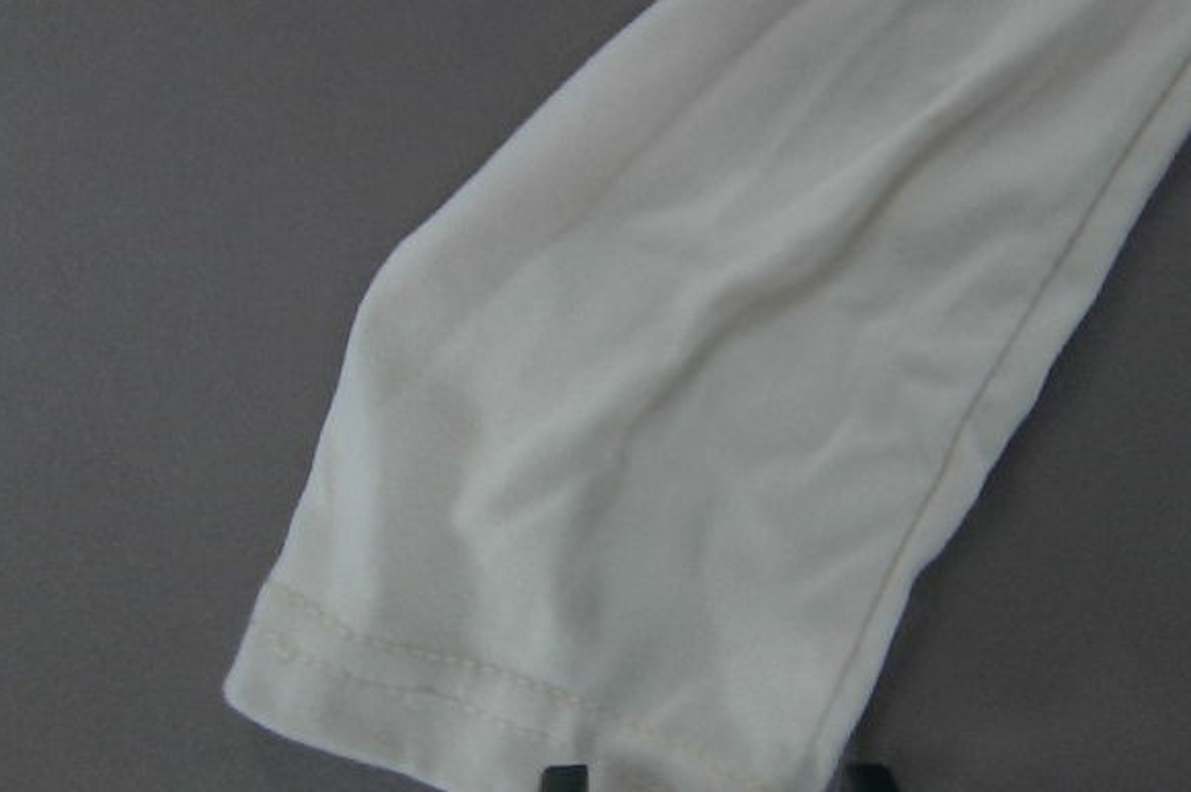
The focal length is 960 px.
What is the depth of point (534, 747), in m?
0.155
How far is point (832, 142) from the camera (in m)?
0.159
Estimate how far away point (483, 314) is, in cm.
16.2
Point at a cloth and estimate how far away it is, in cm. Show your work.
Pixel: (697, 372)
Opposite edges: (528, 121), (1028, 408)
Apparent size = √((1028 − 528)² + (408 − 121)²) = 577 px
Real size ≈ 9.5 cm
Depth = focal length × real size / apparent size = 960 × 9.5 / 577 = 15.8 cm
